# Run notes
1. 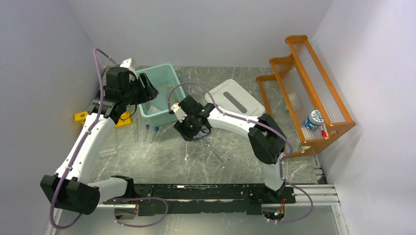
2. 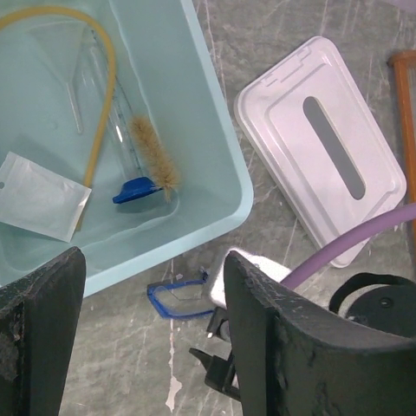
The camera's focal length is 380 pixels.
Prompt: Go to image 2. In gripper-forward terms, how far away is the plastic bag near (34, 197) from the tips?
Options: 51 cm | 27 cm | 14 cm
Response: 14 cm

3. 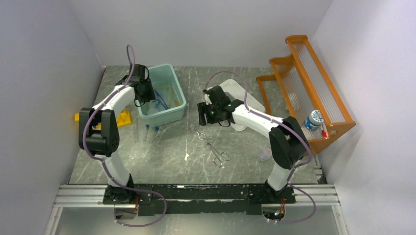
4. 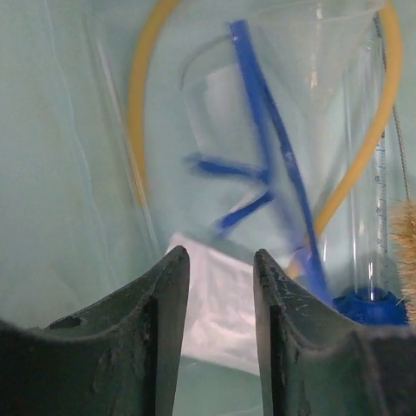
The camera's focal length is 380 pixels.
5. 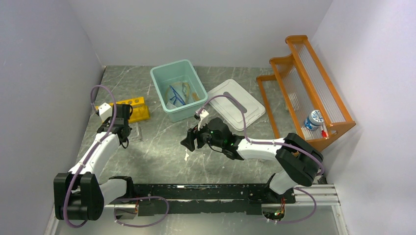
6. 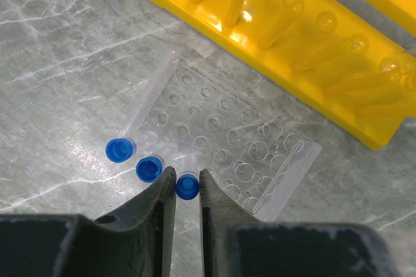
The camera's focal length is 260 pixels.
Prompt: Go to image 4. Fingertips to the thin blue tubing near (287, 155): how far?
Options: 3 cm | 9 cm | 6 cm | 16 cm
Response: 9 cm

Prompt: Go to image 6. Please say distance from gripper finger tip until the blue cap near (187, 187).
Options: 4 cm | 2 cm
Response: 2 cm

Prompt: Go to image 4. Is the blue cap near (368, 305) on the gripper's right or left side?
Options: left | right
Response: right

